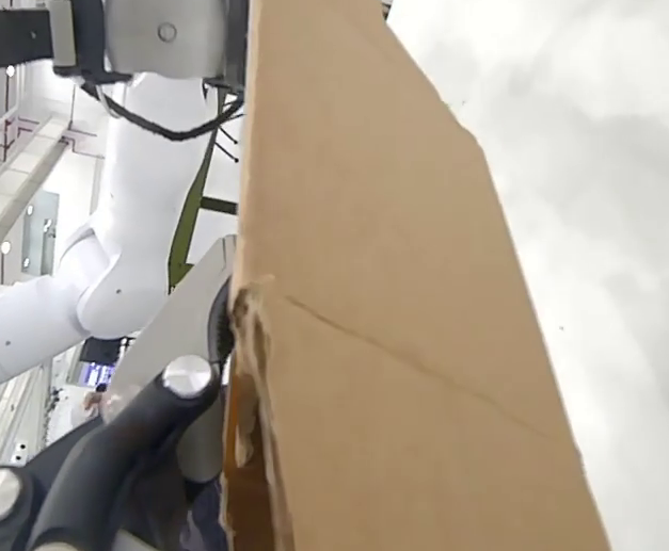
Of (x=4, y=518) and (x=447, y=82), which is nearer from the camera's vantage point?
(x=4, y=518)

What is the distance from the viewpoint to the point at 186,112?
1.097 feet

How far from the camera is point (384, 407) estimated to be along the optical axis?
0.245 ft

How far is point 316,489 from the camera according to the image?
0.210 feet

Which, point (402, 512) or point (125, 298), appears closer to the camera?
point (402, 512)

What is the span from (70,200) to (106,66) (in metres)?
6.591

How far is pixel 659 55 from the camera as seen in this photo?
0.810 ft

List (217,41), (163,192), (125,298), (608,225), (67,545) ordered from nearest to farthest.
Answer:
(67,545) < (217,41) < (608,225) < (163,192) < (125,298)

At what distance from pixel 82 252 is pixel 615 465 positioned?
1.439ft

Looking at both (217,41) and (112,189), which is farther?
(112,189)

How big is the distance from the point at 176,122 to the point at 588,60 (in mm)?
258

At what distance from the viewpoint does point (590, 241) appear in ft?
0.917

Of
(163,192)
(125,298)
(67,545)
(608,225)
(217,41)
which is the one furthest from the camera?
(125,298)

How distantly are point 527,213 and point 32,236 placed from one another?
6741mm

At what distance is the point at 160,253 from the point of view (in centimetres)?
45.7

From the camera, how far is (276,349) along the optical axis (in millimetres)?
67

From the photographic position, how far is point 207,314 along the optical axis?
9.8cm

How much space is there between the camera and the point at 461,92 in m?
0.411

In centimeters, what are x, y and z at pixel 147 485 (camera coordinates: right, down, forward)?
(-2.7, 3.0, 7.2)

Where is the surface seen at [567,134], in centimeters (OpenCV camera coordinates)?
(13.2, -8.1, 30.2)

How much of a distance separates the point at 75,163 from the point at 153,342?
6.966 meters

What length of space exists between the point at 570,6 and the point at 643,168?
12.3cm

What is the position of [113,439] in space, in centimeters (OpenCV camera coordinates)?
(-3.3, 2.4, 7.2)
